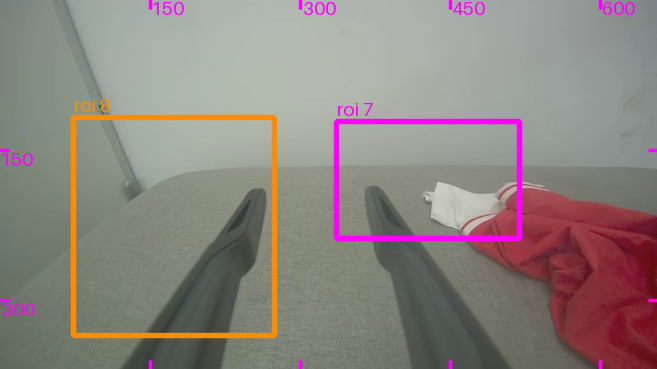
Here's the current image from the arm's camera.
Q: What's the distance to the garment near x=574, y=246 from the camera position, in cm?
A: about 20.2 cm
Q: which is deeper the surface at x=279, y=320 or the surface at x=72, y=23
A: the surface at x=72, y=23
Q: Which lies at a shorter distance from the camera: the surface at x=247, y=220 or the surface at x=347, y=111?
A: the surface at x=247, y=220
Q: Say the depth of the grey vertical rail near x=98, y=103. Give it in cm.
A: about 65.3 cm
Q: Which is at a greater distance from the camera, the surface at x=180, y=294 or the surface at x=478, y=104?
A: the surface at x=478, y=104
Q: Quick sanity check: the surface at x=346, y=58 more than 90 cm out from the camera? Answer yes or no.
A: no
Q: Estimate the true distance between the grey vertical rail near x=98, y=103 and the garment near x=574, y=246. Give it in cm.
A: about 97.6 cm
